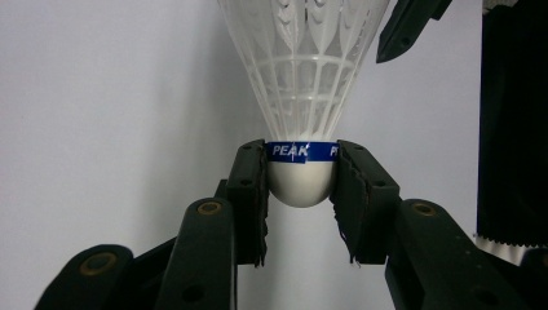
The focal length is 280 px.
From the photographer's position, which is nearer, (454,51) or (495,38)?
(454,51)

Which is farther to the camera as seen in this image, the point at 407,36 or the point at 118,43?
the point at 118,43

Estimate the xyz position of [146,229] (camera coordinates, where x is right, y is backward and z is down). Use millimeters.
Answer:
(-87, -191, 51)

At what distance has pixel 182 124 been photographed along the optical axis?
197 millimetres

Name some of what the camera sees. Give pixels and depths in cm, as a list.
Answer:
- white plastic shuttlecock (301,97): 8.7 cm

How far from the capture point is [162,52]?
203mm

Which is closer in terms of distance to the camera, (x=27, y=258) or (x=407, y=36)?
(x=407, y=36)

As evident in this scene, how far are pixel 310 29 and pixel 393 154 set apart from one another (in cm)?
13.5

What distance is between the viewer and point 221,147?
19.4 cm

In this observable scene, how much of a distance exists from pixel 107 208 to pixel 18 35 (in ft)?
0.488

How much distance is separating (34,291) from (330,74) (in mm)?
240

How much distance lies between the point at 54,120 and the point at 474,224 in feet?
0.984

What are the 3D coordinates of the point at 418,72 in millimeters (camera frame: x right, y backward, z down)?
(101, -195, -58)

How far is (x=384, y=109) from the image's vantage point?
0.193 m

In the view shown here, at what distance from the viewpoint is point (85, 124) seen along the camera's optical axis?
200 mm

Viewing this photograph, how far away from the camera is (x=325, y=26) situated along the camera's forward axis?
0.079 m

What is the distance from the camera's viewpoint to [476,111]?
0.625 feet

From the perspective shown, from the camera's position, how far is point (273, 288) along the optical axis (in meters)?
0.183
